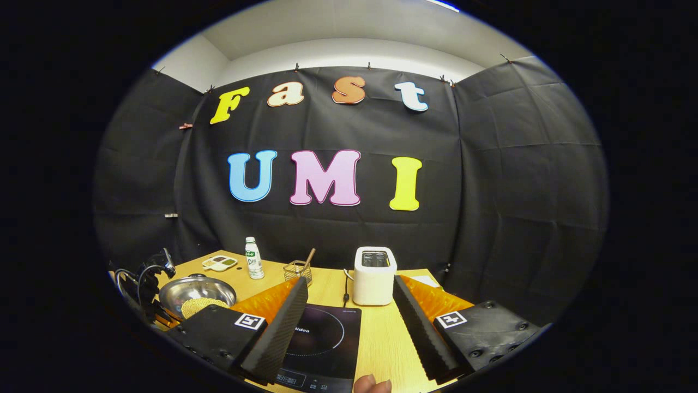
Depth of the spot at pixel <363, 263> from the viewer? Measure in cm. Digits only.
51.7

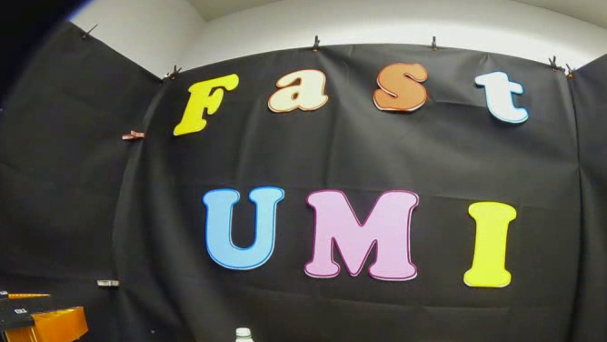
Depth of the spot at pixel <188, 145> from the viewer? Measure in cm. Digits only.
131.5

